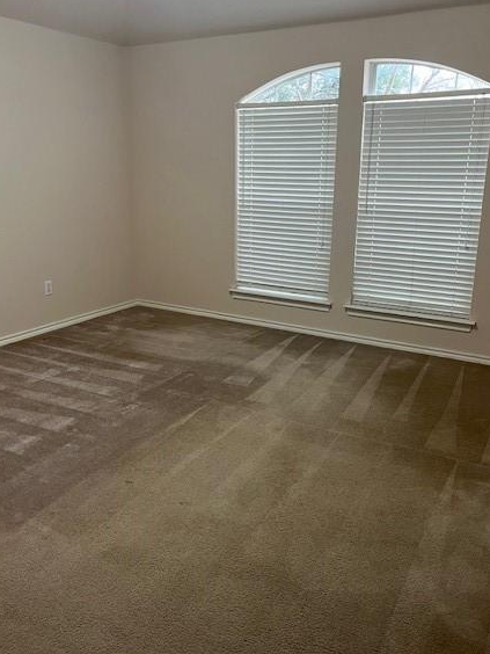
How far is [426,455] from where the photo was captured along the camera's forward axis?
279cm

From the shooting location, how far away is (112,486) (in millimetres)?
2471

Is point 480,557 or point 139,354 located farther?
point 139,354

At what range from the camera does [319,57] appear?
13.6ft

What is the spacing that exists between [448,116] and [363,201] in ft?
2.76

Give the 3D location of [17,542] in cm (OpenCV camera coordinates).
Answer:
(-86, 81, 210)

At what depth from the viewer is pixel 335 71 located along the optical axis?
4.22 m

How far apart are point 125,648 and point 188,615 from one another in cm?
21

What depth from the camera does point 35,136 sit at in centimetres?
428

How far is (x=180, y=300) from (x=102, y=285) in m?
0.75

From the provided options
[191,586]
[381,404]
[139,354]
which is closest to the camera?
[191,586]

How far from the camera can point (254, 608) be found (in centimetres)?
182

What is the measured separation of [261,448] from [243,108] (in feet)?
9.93

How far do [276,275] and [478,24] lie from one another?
2.36m

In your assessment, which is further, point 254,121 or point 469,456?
point 254,121

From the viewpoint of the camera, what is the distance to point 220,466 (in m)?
2.65

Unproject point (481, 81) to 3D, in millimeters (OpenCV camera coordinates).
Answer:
(1607, -1667, 3677)

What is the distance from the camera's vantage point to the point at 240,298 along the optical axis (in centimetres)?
501

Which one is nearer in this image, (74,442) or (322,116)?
(74,442)

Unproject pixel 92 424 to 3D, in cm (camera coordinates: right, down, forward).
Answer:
(-84, 54, 304)

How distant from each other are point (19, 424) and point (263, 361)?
1.75 meters

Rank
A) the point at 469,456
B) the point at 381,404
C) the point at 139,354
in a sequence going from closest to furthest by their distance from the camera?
1. the point at 469,456
2. the point at 381,404
3. the point at 139,354

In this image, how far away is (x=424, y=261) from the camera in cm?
413
